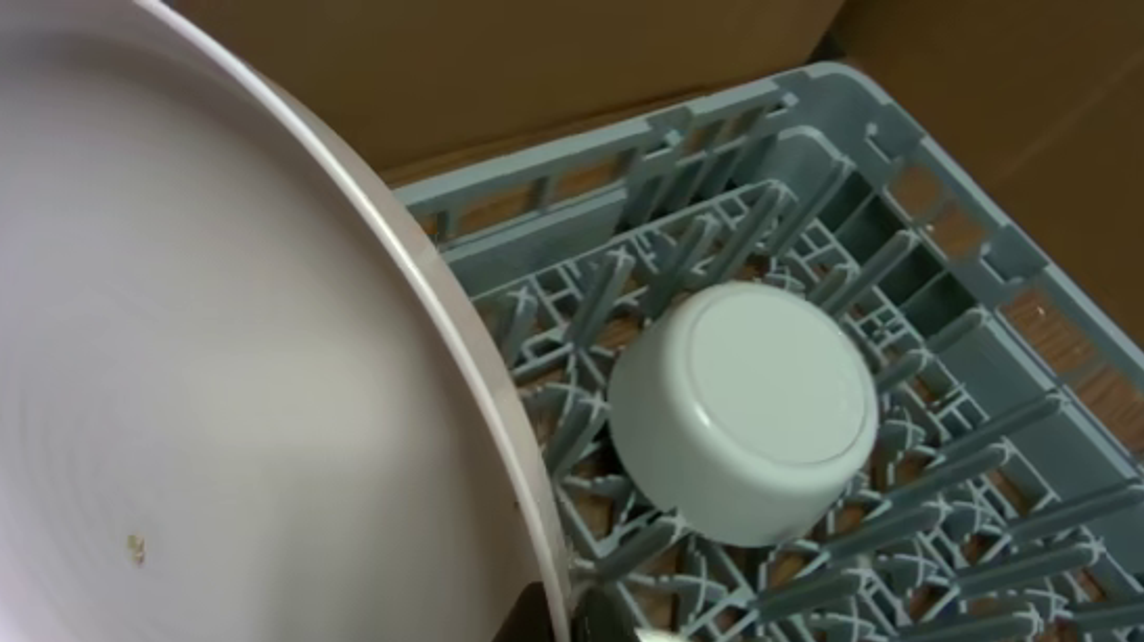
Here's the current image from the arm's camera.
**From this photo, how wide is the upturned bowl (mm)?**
about 102mm

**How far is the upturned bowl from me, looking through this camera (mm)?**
about 264mm

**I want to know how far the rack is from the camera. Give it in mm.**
about 372mm

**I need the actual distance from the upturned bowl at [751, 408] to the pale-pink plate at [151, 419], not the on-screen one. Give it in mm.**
about 205mm

